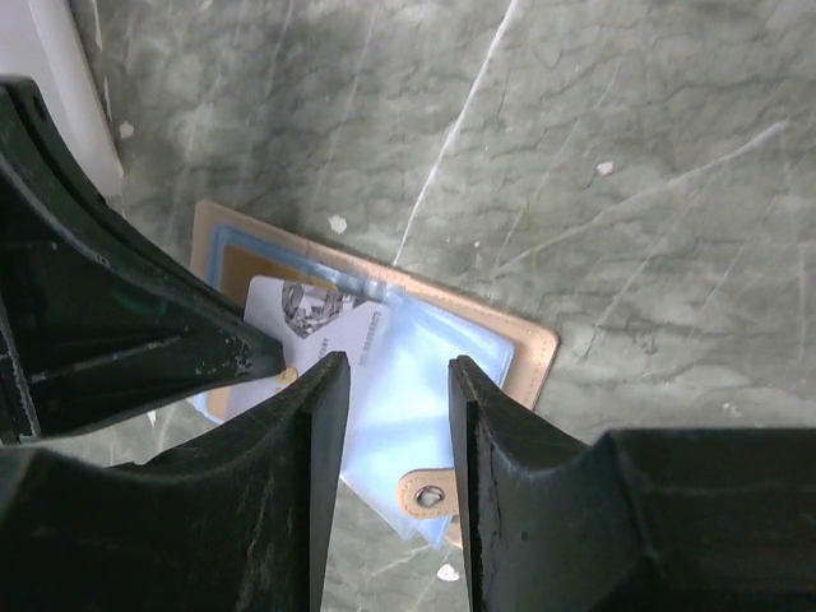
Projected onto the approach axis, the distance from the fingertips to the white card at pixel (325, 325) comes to 35 millimeters.
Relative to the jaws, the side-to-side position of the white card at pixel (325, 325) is 33 millimeters left.
